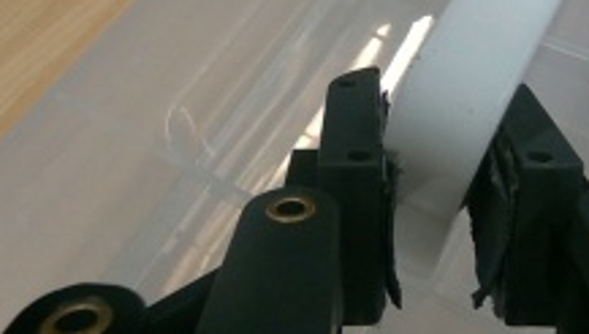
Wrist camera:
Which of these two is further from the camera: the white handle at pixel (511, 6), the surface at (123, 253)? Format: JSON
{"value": "surface at (123, 253)"}
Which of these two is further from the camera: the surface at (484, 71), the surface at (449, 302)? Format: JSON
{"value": "surface at (449, 302)"}
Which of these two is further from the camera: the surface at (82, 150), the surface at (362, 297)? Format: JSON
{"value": "surface at (82, 150)"}
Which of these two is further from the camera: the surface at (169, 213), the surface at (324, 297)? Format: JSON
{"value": "surface at (169, 213)"}
